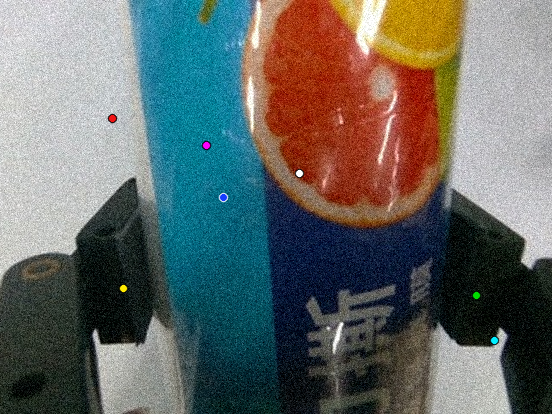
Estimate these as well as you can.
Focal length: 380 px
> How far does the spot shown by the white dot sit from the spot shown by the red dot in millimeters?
122
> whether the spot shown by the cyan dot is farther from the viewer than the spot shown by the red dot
no
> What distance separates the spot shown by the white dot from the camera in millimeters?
61
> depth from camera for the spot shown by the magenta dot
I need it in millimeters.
61
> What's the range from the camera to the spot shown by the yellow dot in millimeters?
77
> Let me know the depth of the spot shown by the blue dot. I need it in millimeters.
62
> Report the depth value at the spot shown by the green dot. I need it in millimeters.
81
